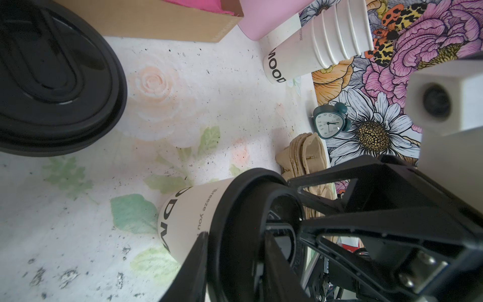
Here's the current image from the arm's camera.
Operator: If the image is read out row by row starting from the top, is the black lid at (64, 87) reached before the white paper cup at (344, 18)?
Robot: No
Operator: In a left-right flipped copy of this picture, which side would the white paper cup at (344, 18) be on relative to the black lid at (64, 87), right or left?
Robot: Left
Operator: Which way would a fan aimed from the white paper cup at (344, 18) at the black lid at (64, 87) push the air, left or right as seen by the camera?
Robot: Left
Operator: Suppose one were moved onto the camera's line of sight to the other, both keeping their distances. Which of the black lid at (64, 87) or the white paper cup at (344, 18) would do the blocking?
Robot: The black lid
